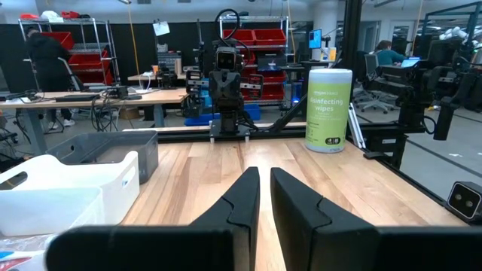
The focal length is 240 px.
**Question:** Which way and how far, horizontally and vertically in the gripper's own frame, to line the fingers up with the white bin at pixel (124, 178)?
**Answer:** The gripper should go 20.8 centimetres left and 14.6 centimetres down.

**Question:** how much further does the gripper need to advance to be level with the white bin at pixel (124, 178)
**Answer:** The white bin at pixel (124, 178): 26.0 centimetres.

